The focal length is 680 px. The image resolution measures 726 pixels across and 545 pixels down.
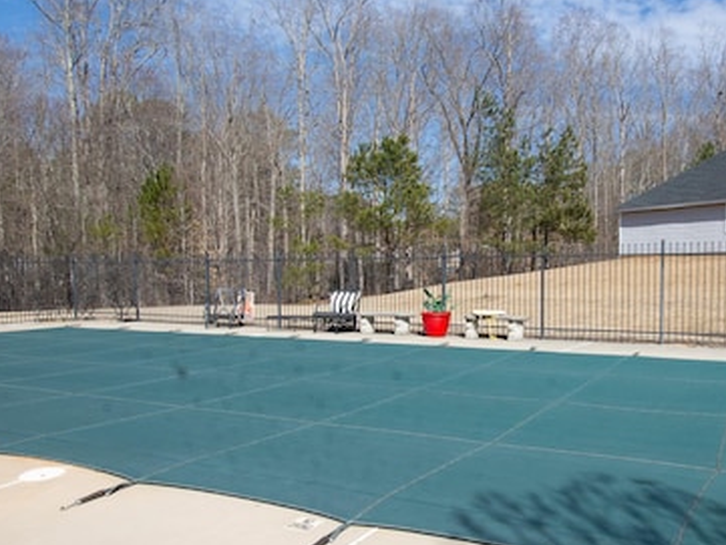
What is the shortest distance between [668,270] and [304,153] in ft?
58.8

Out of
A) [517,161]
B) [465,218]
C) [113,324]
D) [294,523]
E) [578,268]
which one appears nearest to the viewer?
[294,523]

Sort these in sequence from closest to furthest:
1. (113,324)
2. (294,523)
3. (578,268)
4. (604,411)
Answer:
(294,523) < (604,411) < (113,324) < (578,268)

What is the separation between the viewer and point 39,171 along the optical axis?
32.5 meters

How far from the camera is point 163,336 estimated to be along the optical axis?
17087 millimetres

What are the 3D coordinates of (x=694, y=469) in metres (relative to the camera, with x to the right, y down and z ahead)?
(2.69, 1.60, 5.15)

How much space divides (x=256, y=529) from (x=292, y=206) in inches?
1172

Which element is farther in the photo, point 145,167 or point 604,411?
point 145,167

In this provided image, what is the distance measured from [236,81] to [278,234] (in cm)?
828

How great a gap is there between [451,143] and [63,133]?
754 inches

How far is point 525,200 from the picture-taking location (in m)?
29.1

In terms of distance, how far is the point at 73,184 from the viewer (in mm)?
31019

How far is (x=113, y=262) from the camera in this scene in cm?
2472

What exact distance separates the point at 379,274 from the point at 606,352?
56.3ft

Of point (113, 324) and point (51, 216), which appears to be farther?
point (51, 216)

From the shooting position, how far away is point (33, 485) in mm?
5789

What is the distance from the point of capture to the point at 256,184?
37405mm

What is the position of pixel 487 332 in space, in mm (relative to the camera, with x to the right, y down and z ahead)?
(2778, 1336, 14798)

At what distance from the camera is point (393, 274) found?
29.2 metres

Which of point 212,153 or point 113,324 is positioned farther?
point 212,153

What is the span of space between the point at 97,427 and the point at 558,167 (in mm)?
25176

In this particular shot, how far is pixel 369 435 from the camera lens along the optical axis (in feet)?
21.9

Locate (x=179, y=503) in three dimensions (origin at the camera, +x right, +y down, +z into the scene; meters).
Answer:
(-1.31, 1.69, 5.11)
